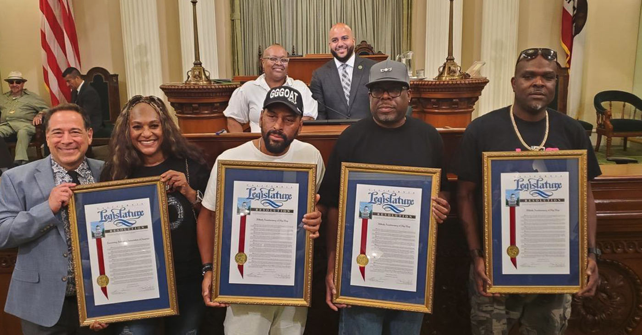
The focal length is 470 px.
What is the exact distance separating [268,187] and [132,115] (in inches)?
27.5

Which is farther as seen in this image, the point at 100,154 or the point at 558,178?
the point at 100,154

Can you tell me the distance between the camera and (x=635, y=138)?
8.11 metres

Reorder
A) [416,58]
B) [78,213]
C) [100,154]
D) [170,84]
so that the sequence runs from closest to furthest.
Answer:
1. [78,213]
2. [170,84]
3. [100,154]
4. [416,58]

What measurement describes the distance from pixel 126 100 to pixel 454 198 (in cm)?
677

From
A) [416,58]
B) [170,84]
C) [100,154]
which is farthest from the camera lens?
[416,58]

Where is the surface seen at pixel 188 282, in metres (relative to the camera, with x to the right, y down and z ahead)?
(-0.59, 0.51, 2.08)

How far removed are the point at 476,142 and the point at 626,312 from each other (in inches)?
60.9

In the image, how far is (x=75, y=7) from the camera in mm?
7617

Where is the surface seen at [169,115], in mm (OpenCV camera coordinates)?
(-677, -233, 2090)

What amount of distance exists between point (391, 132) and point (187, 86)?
3.23 metres

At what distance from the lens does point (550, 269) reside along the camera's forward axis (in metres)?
1.93

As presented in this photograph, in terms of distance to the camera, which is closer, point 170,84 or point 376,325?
point 376,325

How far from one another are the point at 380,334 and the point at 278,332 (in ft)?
1.42

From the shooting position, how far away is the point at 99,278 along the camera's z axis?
1.88 metres

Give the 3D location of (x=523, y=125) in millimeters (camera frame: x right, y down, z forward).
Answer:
(859, -178, 1980)

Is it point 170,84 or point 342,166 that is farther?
point 170,84

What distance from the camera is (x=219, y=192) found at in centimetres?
186

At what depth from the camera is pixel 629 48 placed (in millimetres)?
8312

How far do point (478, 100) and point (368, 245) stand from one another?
5.97 m

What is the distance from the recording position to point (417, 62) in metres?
8.68

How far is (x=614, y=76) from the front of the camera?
841 cm

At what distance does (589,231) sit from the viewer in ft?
6.64
